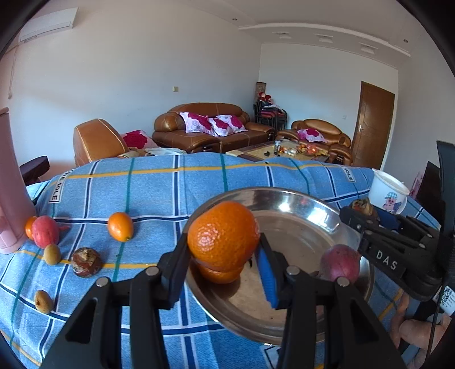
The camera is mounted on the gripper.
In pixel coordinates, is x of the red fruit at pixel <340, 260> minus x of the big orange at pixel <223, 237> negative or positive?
Positive

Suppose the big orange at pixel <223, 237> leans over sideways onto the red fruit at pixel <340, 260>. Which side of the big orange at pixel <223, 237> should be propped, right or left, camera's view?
Right

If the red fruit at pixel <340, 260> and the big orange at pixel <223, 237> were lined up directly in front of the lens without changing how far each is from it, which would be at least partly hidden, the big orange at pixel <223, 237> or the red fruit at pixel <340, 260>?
The red fruit

